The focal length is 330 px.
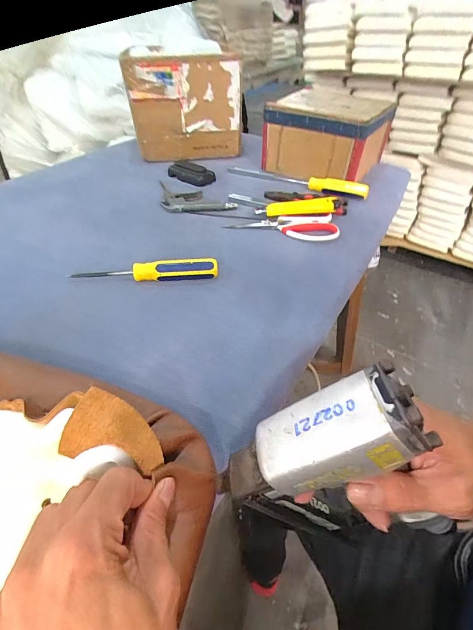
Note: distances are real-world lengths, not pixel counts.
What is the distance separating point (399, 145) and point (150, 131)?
116.6cm

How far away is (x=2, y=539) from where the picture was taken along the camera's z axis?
0.683ft

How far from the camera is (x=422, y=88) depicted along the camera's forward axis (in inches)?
48.98

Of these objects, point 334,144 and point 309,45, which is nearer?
point 334,144

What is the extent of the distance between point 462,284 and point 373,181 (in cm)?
123.9

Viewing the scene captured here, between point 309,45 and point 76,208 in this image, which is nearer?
point 76,208

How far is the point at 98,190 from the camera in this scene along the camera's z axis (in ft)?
2.172

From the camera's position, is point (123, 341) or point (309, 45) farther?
point (309, 45)

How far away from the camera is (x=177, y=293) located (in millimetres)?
438

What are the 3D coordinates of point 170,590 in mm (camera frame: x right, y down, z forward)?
(-32, 132, 159)

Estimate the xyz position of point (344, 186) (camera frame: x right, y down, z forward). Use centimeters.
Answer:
(21.0, -24.9, 64.4)

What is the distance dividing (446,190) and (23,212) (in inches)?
64.58

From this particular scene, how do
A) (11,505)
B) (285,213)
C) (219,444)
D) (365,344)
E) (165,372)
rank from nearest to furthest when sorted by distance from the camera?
(11,505)
(219,444)
(165,372)
(285,213)
(365,344)

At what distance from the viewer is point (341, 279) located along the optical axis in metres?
0.492

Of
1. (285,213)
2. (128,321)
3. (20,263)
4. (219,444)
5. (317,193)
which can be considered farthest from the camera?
(317,193)

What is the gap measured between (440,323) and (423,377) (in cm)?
36.2

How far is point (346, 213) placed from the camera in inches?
23.85

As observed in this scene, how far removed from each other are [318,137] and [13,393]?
648 mm

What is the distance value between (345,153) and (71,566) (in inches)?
27.53

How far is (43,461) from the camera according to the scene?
235 mm

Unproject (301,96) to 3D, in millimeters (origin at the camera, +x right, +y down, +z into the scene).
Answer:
(136, -456, 692)

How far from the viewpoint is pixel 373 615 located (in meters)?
0.360

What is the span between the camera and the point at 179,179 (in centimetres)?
70.9
